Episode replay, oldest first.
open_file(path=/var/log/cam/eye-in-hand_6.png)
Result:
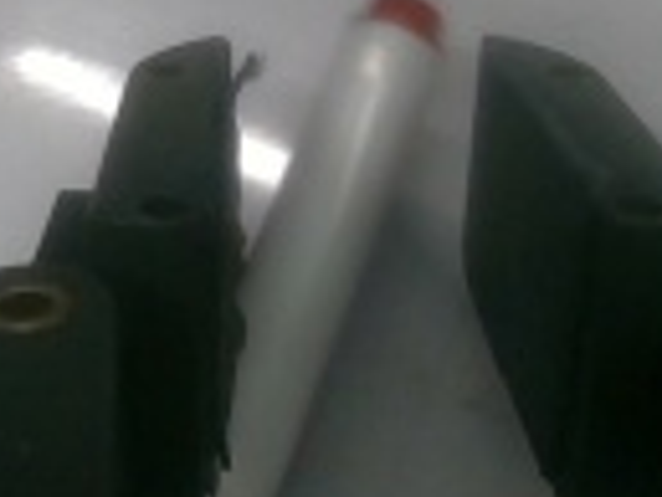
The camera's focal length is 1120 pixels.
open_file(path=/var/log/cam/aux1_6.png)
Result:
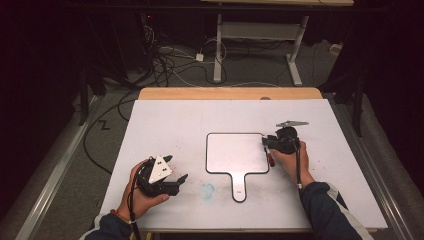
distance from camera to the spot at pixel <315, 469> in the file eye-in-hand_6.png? 11.1 cm
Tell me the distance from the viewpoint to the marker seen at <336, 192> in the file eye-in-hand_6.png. 11.0 cm
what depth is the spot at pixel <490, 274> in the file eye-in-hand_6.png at 10.6 cm
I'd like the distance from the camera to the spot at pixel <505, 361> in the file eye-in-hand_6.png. 10.8 cm
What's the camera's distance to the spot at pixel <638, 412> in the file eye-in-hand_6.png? 7.9 cm
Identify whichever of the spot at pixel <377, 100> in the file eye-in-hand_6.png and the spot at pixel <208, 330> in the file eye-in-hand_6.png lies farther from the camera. The spot at pixel <377, 100> in the file eye-in-hand_6.png
